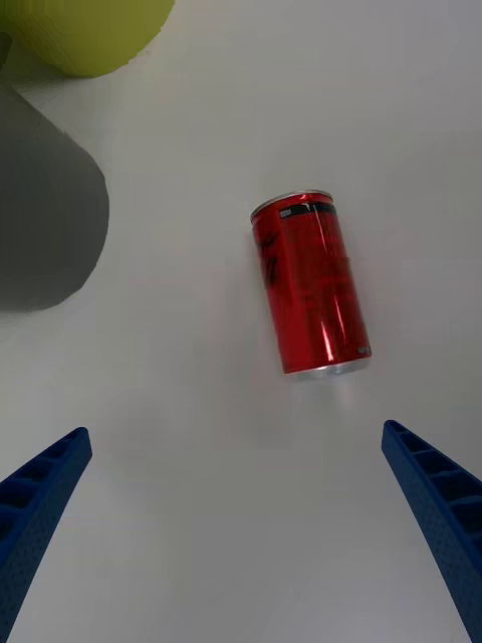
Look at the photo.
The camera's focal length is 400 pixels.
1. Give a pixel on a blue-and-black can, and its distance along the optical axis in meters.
blue-and-black can not visible
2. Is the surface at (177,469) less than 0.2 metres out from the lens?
nope
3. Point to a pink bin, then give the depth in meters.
no pink bin visible
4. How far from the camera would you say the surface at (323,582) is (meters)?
0.248 metres
